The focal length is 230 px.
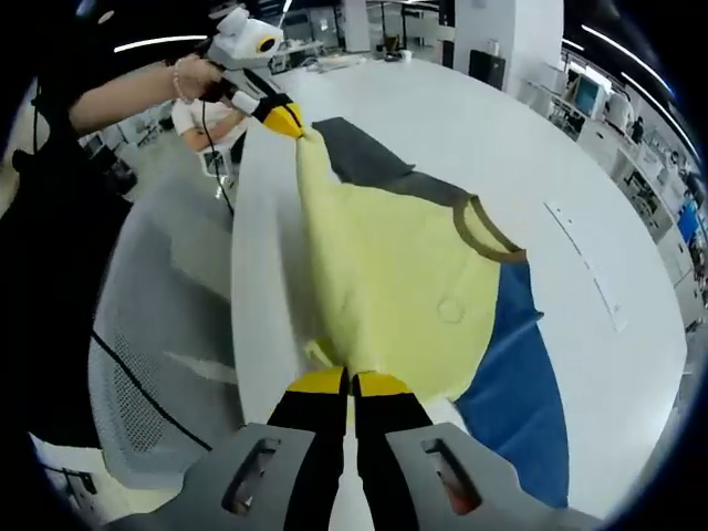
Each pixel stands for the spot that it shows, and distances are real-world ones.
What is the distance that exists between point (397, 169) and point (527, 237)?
0.253 metres

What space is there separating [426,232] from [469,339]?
155mm

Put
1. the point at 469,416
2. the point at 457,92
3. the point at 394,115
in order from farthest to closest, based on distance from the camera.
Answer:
the point at 457,92
the point at 394,115
the point at 469,416

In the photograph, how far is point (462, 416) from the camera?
18.9 centimetres

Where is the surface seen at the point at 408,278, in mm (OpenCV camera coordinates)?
(71, 14, 276)

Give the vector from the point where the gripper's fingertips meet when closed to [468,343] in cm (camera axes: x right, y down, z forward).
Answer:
(12.0, 2.9, 9.7)

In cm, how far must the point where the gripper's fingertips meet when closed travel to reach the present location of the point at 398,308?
13.8

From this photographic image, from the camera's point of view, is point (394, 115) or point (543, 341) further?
point (394, 115)

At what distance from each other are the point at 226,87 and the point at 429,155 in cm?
38.5

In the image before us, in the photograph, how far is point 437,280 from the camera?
0.890ft

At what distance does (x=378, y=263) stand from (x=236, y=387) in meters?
0.237

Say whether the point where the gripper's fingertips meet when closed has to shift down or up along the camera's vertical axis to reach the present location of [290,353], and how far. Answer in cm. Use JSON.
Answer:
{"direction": "down", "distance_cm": 4.3}

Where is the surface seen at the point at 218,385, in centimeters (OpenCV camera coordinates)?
(-16.3, 14.8, 23.1)

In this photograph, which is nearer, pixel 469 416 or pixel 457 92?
pixel 469 416

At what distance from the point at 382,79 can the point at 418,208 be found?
852 mm

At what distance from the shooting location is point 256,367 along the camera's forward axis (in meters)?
0.240

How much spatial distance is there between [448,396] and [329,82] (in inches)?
44.84

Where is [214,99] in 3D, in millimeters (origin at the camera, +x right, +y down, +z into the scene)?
(-189, -234, 223)

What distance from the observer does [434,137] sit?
1.495ft

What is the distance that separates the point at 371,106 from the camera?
0.577 m

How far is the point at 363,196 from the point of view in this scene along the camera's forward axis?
357 millimetres

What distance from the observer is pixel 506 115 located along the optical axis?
549 mm

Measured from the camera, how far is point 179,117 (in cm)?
79.5

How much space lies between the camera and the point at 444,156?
0.413m

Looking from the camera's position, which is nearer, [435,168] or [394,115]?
[435,168]

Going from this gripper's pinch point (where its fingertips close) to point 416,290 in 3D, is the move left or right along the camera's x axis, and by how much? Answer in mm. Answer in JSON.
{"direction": "right", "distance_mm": 67}

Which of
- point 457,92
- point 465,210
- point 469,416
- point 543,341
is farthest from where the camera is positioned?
point 457,92
